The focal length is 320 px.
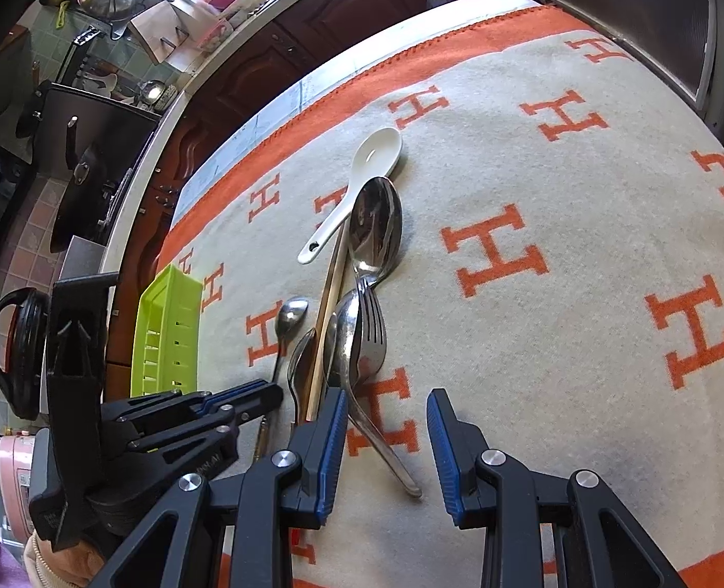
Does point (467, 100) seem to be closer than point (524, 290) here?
No

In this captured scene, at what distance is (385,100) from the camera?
25.0 cm

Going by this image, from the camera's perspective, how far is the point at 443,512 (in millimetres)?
126

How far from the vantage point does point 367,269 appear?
18.6 centimetres

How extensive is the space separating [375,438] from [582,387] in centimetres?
10.5

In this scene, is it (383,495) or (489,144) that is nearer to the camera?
(383,495)

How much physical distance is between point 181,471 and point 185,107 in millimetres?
1009

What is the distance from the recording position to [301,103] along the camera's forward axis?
1.173ft

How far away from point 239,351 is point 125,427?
0.135 m

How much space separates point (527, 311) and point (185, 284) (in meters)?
0.327

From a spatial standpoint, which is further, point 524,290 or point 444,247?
point 444,247

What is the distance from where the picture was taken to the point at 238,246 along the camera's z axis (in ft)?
1.010

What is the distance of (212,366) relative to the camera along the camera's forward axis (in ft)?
0.903

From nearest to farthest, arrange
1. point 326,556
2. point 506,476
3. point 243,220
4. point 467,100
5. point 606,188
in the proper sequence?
point 506,476 → point 606,188 → point 326,556 → point 467,100 → point 243,220

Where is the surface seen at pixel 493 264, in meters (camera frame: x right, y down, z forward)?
(0.068, -0.016, 0.154)

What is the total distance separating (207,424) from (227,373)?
0.432 feet

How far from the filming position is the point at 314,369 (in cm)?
19.1

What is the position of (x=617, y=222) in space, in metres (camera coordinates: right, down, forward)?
(0.128, -0.041, 0.119)

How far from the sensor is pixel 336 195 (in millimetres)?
241

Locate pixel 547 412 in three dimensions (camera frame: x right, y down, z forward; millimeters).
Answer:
(83, 52, 117)

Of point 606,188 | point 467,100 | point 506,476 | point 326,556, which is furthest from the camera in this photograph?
point 467,100

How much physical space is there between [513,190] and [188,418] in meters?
0.242

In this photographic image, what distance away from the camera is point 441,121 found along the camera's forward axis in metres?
0.206
